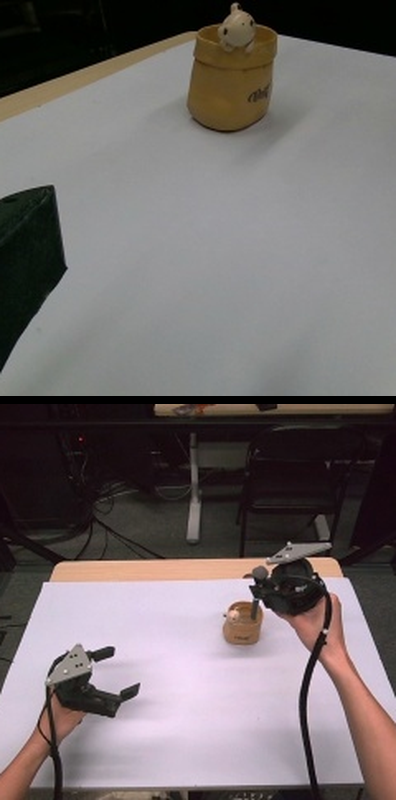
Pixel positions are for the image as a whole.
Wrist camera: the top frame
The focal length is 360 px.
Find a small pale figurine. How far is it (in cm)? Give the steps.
Position in the image: (236, 27)
Endpoints: (220, 27), (255, 27)
Span in the image = 255 - 220 = 35 px
Actual span ≈ 2.7 cm
Distance = focal length · actual span / span in the image = 360 · 2.7 / 35 = 27.8 cm
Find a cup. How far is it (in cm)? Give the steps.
Position in the image: (229, 78)
Endpoints: (194, 62), (272, 72)
Span in the image = √((272 - 194)² + (72 - 62)²) = 79 px
Actual span ≈ 7.1 cm
Distance = focal length · actual span / span in the image = 360 · 7.1 / 79 = 32.4 cm
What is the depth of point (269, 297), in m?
0.199
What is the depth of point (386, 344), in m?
0.179
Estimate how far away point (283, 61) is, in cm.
48.8
